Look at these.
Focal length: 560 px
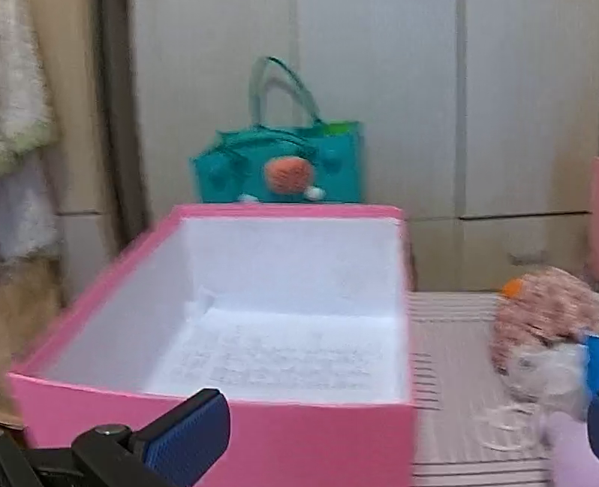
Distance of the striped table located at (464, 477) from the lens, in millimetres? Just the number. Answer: 322
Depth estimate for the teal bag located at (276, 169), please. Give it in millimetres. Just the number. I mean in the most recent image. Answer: 985
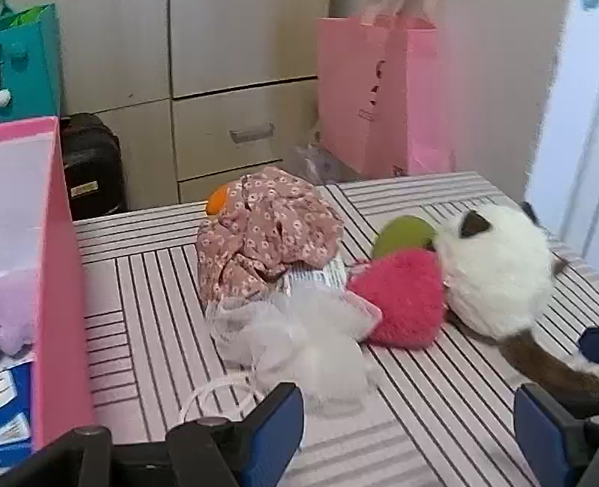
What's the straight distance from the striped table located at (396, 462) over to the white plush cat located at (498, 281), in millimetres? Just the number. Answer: 121
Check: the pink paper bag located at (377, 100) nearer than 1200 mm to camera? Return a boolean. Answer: true
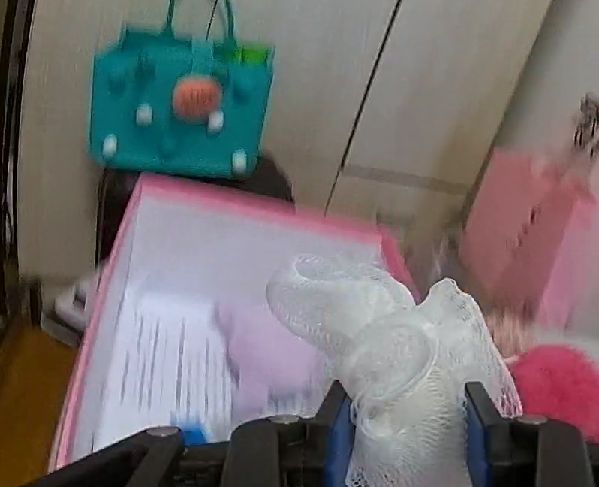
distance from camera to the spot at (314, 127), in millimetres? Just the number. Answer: 1175
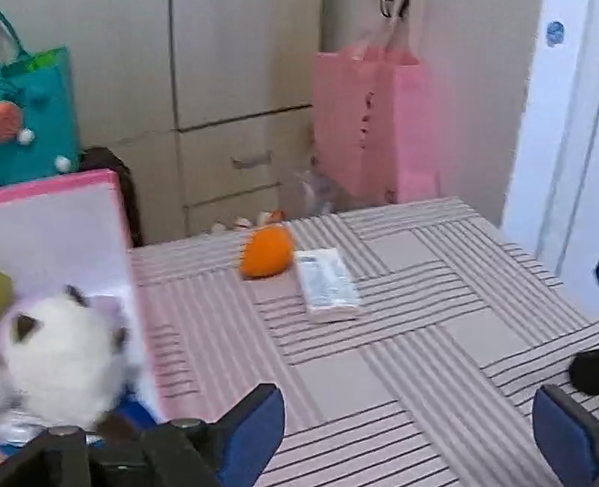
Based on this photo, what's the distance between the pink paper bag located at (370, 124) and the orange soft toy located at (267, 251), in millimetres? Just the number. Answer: 547
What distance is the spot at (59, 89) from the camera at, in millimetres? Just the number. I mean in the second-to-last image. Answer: 1014
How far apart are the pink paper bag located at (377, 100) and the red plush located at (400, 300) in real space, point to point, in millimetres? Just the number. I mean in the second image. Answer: 617
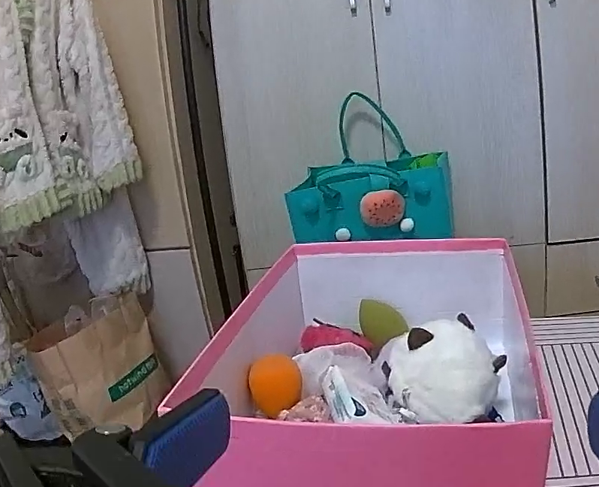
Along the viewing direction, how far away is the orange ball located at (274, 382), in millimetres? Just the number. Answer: 403
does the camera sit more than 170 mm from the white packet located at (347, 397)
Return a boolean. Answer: true
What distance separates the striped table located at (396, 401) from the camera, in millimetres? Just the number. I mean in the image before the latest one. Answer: 371
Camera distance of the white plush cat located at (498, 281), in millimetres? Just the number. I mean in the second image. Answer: 310
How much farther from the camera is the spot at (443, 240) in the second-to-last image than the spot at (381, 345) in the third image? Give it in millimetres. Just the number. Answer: 420
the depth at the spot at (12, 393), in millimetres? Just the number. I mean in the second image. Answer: 262
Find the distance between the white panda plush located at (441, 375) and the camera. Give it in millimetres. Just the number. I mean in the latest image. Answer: 364
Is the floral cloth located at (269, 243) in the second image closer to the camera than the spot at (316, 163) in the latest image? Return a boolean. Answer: true
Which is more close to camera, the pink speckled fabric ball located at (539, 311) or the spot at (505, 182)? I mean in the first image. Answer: pink speckled fabric ball located at (539, 311)
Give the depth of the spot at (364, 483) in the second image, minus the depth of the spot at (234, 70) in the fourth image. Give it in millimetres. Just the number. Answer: -942
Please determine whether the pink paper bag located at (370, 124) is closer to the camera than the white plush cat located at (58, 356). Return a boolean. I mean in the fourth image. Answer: false
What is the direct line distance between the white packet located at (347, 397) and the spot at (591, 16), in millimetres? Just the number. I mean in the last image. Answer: 1082
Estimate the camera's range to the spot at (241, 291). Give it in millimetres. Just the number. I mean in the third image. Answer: 468
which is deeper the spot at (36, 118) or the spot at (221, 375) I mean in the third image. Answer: spot at (36, 118)
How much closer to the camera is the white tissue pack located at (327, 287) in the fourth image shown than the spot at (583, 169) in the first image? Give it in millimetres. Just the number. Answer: 740
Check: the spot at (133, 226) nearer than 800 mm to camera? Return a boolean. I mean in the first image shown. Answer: false
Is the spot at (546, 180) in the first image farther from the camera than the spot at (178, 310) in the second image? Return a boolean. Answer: true
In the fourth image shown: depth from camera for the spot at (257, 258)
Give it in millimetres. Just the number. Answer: 483
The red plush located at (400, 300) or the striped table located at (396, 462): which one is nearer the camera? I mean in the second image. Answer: striped table
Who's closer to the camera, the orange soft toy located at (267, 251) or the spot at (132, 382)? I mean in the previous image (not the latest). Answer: spot at (132, 382)
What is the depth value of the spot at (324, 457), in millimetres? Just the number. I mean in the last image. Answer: 264
